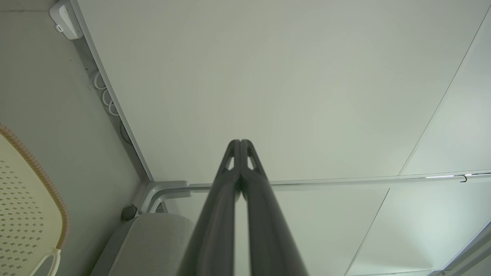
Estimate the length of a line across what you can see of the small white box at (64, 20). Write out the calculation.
Real span ≈ 5.7 cm
Edge pixels: (56, 24), (76, 16)
Apparent span = √((76 − 56)² + (24 − 16)²) = 22 px
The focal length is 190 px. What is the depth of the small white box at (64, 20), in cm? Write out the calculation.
Distance = focal length × real span / apparent span = 190 × 5.7 / 22 = 49.2 cm
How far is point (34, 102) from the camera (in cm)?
44.6
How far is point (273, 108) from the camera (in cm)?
67.8
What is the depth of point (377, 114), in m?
0.693
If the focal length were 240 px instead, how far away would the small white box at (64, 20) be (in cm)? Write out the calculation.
Distance = focal length × real span / apparent span = 240 × 5.7 / 22 = 62.2 cm
